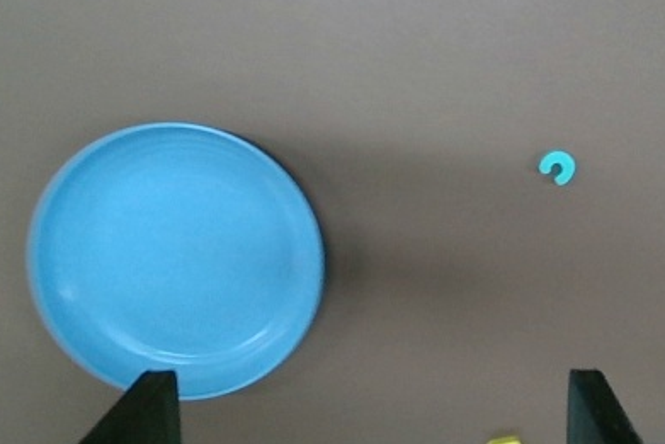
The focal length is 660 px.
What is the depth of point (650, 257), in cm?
49.4
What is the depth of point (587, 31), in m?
0.468
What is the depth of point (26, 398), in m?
0.485
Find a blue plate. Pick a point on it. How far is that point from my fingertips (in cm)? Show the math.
Where the fingertips would meet: pixel (375, 384), depth ≈ 16.4 cm
Blue plate: pixel (176, 254), depth ≈ 47.0 cm
Ahead = object depth - fingertip depth = 47.0 - 16.4 = 30.6 cm
Right of the fingertips ≈ -16.2 cm
Down from the fingertips ≈ 2.3 cm
Distance = √(ahead² + right² + down²) = √(30.6² + (-16.2)² + 2.3²) = 34.7 cm
